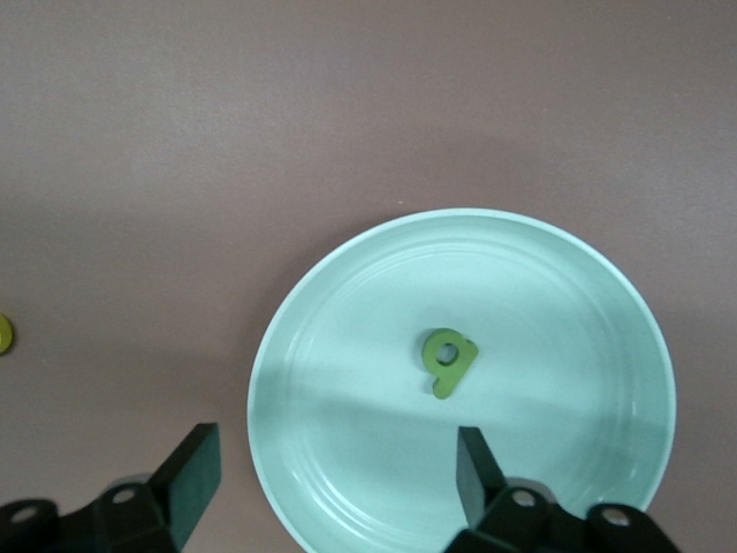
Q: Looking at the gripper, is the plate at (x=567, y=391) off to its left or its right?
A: The answer is right.
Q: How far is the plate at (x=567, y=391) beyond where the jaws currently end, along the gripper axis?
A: Around 2.3 in forward.
